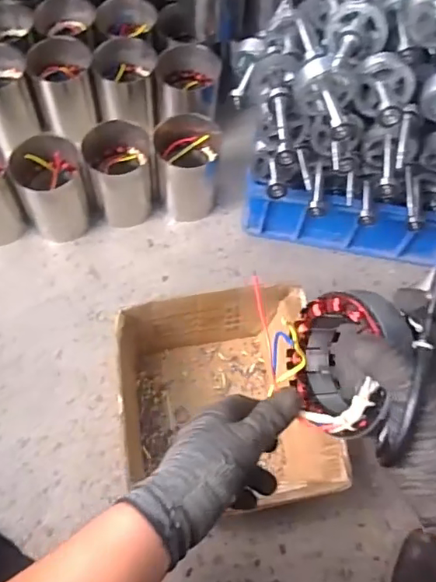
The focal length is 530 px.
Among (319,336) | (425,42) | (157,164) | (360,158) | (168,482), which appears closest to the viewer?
(168,482)

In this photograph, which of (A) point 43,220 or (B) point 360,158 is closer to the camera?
(B) point 360,158

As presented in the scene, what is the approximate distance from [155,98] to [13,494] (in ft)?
2.434

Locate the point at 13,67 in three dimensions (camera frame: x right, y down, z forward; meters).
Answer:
(-0.394, -0.430, 0.987)

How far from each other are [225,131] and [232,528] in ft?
2.378

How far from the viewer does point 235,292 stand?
0.815 m

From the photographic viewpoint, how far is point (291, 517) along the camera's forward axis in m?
0.794

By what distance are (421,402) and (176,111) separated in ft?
2.666

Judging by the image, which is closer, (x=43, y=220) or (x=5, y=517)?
(x=5, y=517)

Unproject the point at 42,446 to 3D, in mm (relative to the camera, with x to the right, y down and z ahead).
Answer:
(-276, 243, 806)

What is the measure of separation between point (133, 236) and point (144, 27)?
17.38 inches

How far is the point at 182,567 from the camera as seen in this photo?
2.442 ft

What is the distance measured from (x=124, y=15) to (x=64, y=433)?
820mm

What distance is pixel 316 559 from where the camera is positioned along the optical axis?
0.778 metres

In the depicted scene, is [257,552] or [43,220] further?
[43,220]

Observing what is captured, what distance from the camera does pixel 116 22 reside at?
1.057 metres

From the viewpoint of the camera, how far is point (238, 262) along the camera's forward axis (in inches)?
38.66

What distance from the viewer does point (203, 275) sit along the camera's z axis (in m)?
0.970

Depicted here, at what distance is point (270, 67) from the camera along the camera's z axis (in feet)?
2.507

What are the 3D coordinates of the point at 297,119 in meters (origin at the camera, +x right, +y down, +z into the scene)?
(0.113, -0.247, 0.768)

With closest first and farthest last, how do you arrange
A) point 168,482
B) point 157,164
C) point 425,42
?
point 168,482 → point 425,42 → point 157,164

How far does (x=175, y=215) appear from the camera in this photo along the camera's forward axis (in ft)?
3.329

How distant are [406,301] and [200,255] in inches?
23.68
